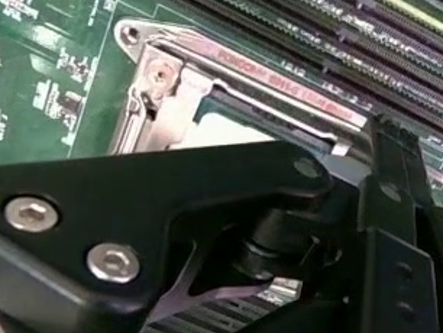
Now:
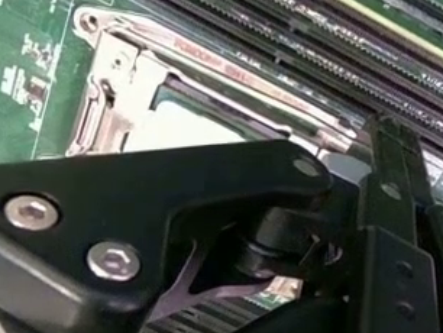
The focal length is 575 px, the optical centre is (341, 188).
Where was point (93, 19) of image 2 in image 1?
[134, 32]
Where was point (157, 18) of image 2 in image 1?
[200, 29]
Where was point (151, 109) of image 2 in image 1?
[194, 121]
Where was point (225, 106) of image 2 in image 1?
[268, 116]
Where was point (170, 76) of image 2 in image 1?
[215, 87]
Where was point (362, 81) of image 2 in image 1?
[406, 88]
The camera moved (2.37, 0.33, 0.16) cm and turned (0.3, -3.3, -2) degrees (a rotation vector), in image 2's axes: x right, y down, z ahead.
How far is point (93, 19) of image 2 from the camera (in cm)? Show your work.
In image 1: (134, 32)
Lens distortion: small
Without the rotation = (134, 32) rotated by (-0.3, 3.3, 2) degrees = (176, 32)
Disparity in x = 176 - 93 = 83 px
Pixels from centre = 176 - 341 = -165 px
Depth = (focal length * move right - pixels from centre * move ahead) / disparity = (575 * 2.37 - (-165) * 0.16) / 83 = (1362.75 - (-26.4)) / 83 = 1389.15 / 83 = 16.7 cm
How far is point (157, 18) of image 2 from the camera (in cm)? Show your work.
In image 1: (200, 29)
Lens distortion: small
Without the rotation = (200, 29) rotated by (-0.3, 3.3, 2) degrees = (240, 30)
Disparity in x = 240 - 157 = 83 px
Pixels from centre = 240 - 341 = -101 px
Depth = (focal length * move right - pixels from centre * move ahead) / disparity = (575 * 2.37 - (-101) * 0.16) / 83 = (1362.75 - (-16.16)) / 83 = 1378.91 / 83 = 16.6 cm
